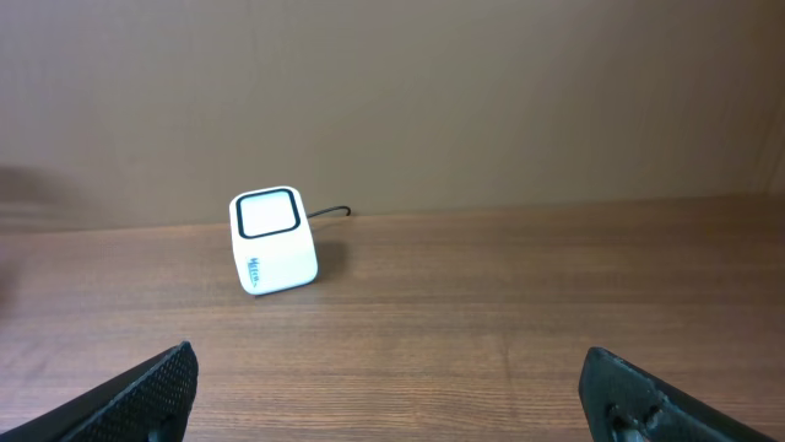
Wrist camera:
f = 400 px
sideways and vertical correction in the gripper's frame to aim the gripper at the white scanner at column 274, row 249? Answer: 13.1 centimetres left; 14.5 centimetres down
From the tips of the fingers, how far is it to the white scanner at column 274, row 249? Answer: 37.6 centimetres
